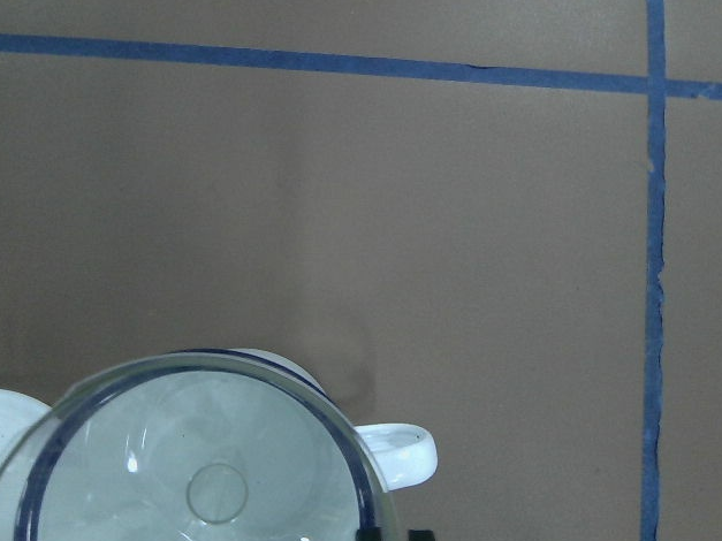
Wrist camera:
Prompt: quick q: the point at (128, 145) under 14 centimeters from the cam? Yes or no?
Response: no

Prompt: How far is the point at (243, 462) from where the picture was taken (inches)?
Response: roughly 9.0 inches

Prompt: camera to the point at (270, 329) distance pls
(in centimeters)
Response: roughly 27.0 centimeters

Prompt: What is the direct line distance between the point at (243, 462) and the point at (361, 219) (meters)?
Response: roughly 0.129 meters

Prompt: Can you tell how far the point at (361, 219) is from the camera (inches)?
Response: roughly 10.9 inches

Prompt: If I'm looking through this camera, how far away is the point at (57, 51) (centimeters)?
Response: roughly 27.8 centimeters

